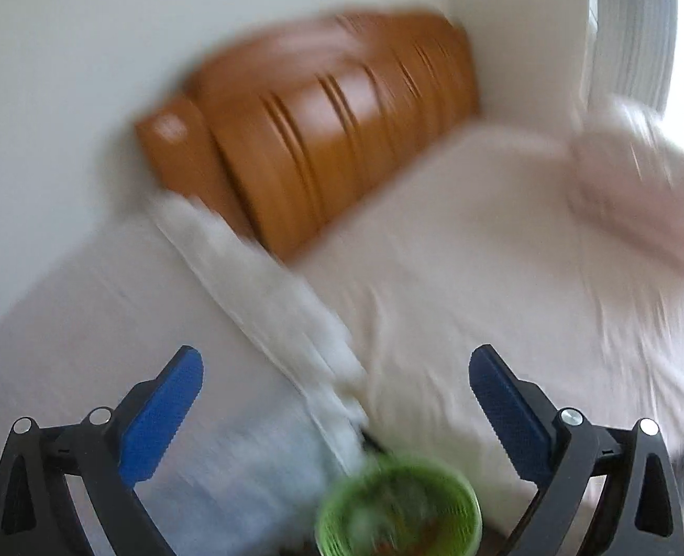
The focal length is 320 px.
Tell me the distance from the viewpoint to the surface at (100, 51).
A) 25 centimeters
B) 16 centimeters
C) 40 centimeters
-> C)
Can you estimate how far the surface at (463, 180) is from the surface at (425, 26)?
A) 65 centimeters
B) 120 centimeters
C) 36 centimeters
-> A)
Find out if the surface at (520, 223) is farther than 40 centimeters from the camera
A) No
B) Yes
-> B)
